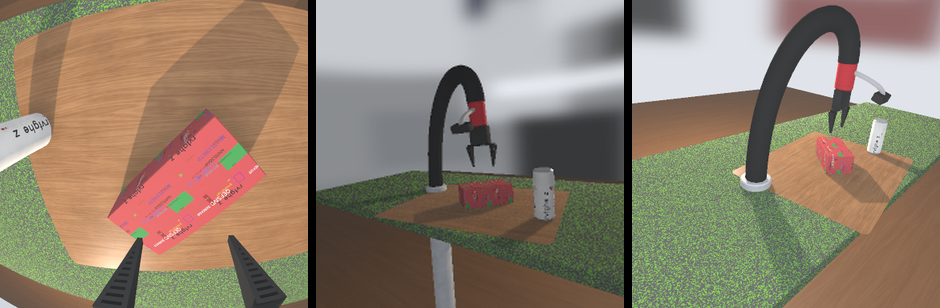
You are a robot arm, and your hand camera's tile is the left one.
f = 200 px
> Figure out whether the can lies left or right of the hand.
Left, no doubt.
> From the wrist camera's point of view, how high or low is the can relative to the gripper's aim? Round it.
8 cm up relative to the gripper axis.
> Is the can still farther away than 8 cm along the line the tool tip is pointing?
Nope
